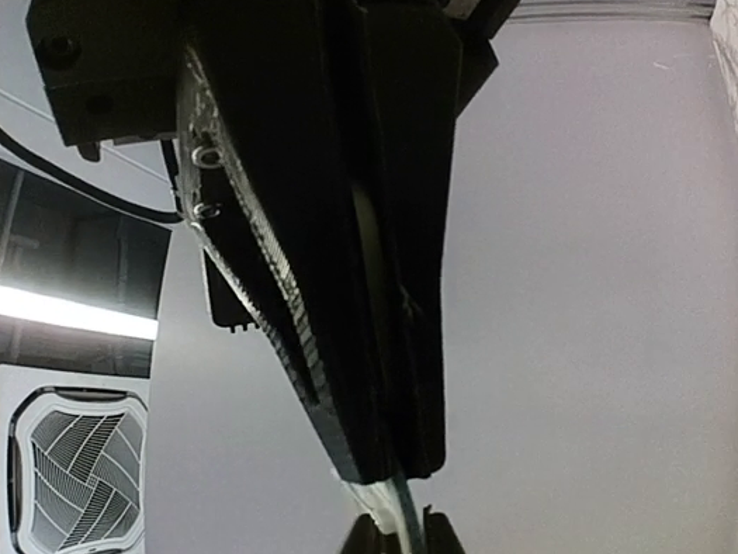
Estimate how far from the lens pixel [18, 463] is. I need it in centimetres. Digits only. 126.3
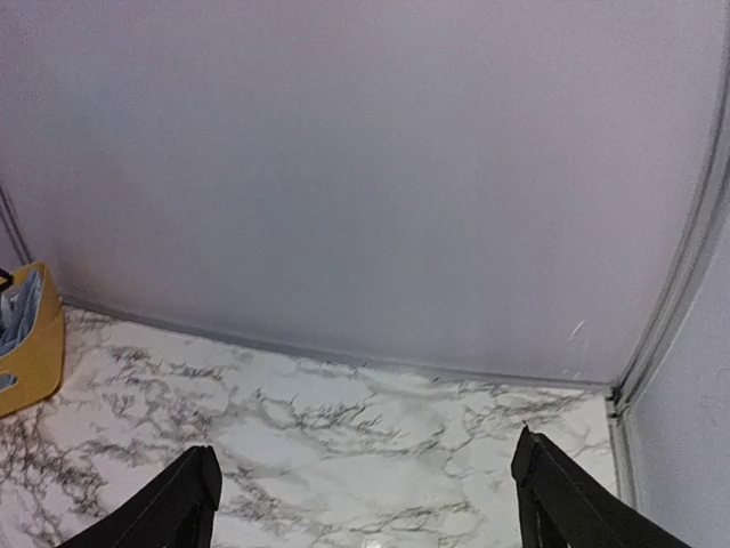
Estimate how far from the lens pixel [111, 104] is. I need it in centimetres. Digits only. 43.5
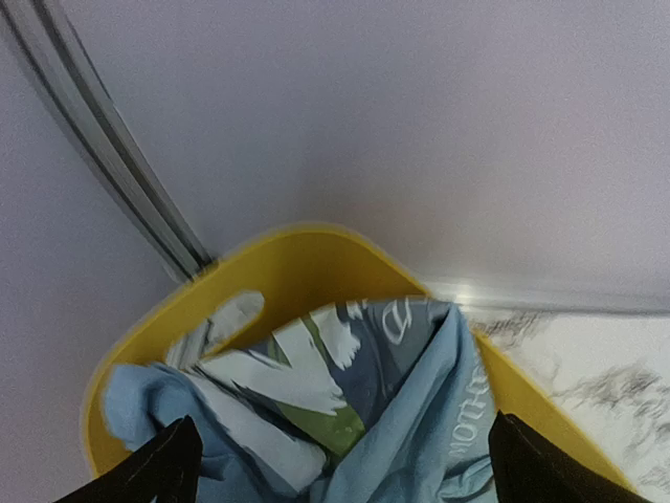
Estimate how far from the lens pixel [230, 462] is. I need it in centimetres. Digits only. 15.8
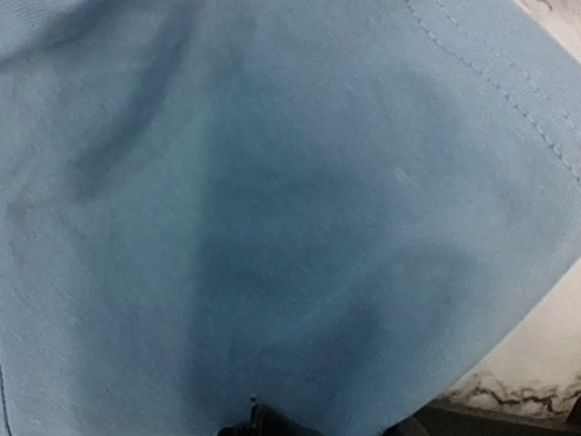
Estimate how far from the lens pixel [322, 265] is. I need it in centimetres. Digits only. 9.2
